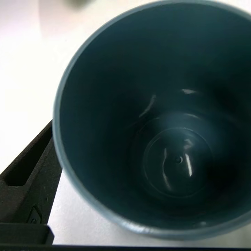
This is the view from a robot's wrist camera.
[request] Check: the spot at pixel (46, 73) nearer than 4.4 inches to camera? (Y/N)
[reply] N
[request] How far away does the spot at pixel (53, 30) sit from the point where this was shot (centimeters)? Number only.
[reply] 23.4
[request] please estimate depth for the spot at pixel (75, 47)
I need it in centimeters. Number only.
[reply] 22.1
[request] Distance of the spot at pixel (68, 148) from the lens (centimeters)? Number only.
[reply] 6.9
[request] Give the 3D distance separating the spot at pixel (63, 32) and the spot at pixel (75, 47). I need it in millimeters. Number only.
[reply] 25
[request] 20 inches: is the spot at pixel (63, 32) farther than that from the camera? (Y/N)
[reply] N
